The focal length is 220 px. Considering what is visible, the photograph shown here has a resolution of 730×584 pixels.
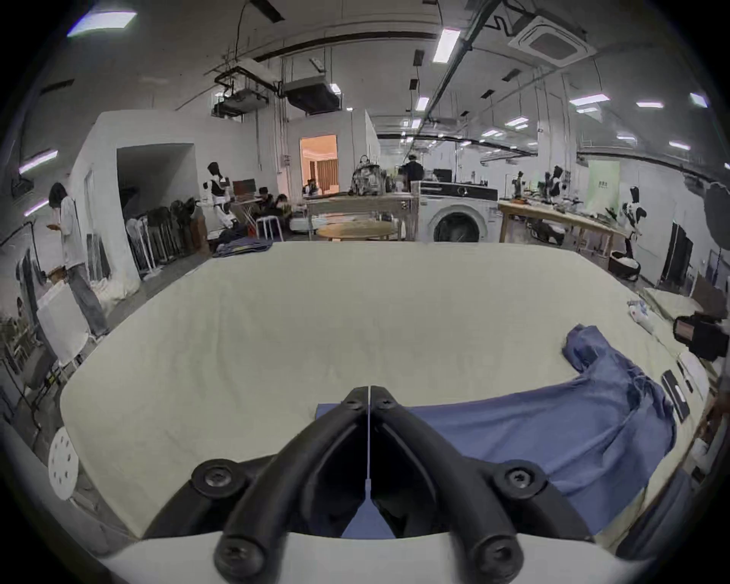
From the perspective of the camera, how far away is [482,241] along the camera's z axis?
1.418m

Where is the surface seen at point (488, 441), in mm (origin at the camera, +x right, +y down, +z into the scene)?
(159, 192, 206)

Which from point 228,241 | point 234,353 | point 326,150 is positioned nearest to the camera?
point 234,353

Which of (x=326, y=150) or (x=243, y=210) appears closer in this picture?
(x=243, y=210)

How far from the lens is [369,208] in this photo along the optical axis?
1.504 metres

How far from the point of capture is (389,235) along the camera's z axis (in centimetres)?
164.2

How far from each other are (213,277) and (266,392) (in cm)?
57.8

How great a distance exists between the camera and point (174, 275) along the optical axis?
7.752ft

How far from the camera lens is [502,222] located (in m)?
1.383

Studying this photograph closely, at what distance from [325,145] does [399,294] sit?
649.6 cm

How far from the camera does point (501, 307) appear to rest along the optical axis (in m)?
0.471

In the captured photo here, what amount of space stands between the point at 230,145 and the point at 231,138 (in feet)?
0.735

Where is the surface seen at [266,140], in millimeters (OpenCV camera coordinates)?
(-2663, -4098, 4508)

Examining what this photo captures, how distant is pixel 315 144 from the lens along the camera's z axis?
528.3cm

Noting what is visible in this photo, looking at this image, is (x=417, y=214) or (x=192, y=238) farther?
(x=192, y=238)

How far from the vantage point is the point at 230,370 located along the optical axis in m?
0.313

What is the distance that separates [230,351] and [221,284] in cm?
35.3

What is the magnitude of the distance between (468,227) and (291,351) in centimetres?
146.2

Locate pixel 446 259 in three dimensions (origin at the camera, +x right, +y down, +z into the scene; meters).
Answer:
(0.300, -0.124, 0.764)

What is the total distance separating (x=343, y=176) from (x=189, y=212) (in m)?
4.120

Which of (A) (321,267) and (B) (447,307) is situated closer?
(B) (447,307)

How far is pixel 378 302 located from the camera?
510 mm

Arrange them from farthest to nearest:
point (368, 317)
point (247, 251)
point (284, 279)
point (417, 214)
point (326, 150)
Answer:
point (326, 150) > point (417, 214) > point (247, 251) > point (284, 279) > point (368, 317)
